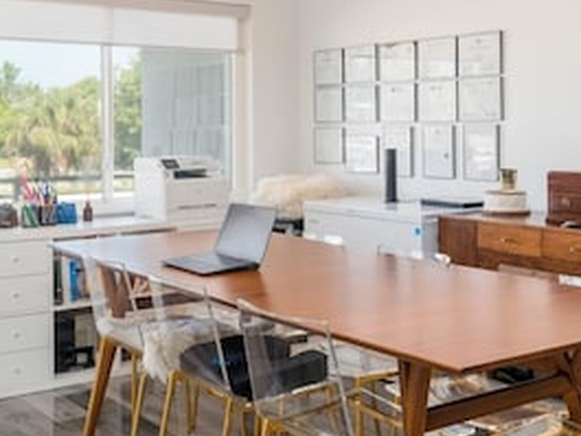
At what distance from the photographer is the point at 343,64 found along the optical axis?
5.17 metres

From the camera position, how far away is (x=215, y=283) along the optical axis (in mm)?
2678

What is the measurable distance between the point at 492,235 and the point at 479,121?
34.1 inches

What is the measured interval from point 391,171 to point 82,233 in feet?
5.44

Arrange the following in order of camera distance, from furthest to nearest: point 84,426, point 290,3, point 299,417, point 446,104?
point 290,3, point 446,104, point 84,426, point 299,417

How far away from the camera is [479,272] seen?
287 cm

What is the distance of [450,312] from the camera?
7.44 feet

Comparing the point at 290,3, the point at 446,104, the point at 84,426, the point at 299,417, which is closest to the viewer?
the point at 299,417

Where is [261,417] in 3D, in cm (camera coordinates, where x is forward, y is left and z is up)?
(239, 8, -53)

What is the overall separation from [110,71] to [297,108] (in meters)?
1.27

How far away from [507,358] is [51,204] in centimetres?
307

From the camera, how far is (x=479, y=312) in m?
2.27

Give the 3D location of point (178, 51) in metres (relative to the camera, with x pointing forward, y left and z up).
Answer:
(5.13, 0.68, 1.01)

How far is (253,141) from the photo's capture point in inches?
211

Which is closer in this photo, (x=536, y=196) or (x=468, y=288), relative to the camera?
(x=468, y=288)

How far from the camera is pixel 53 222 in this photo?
14.5 feet

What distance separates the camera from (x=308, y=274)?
111 inches

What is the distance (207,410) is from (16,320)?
101 cm

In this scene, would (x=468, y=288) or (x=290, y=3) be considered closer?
(x=468, y=288)

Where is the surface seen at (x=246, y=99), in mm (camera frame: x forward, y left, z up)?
(5365, 276, 747)

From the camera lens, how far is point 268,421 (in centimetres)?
237

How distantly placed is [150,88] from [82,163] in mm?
616
